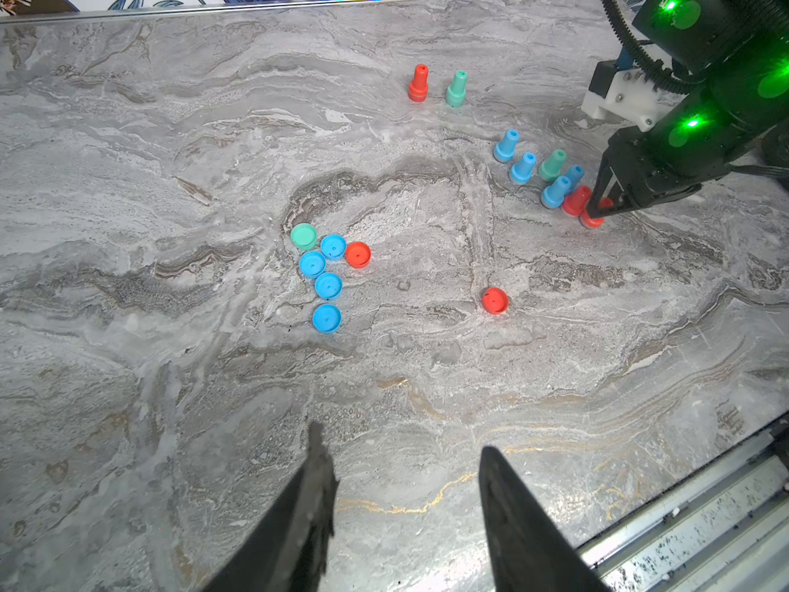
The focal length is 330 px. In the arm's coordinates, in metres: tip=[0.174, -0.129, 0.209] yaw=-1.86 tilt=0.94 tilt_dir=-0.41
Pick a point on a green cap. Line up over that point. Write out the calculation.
Green cap: pixel (303, 235)
Going straight down, the gripper lands at: (368, 460)
Gap right in the image ≈ -0.078 m
Gap up in the image ≈ 0.194 m
Image right, in the arm's axes = (cos(yaw), sin(yaw)) = (cos(-1.86), sin(-1.86)) = (-0.285, -0.958)
Image up, in the arm's axes = (-sin(yaw), cos(yaw)) = (0.958, -0.285)
Move = gap right * image right + gap up * image up = -0.078 * (-0.285, -0.958) + 0.194 * (0.958, -0.285) = (0.208, 0.019) m
Target = tip + move = (0.174, -0.129) + (0.208, 0.019) = (0.382, -0.110) m
Length of the move = sqrt(0.208^2 + 0.019^2) = 0.209 m
Lined up before moving (within 0.02 m)? 0.209 >= 0.02, so no
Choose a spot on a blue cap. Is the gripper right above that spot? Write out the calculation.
Blue cap: pixel (326, 317)
Going straight down, the gripper lands at: (368, 460)
Gap right in the image ≈ -0.046 m
Gap up in the image ≈ 0.113 m
Image right, in the arm's axes = (cos(yaw), sin(yaw)) = (cos(-1.86), sin(-1.86)) = (-0.285, -0.958)
Image up, in the arm's axes = (-sin(yaw), cos(yaw)) = (0.958, -0.285)
Move = gap right * image right + gap up * image up = -0.046 * (-0.285, -0.958) + 0.113 * (0.958, -0.285) = (0.121, 0.012) m
Target = tip + move = (0.174, -0.129) + (0.121, 0.012) = (0.295, -0.117) m
Length of the move = sqrt(0.121^2 + 0.012^2) = 0.122 m
Lined up (within 0.02 m)? 0.122 >= 0.02, so no
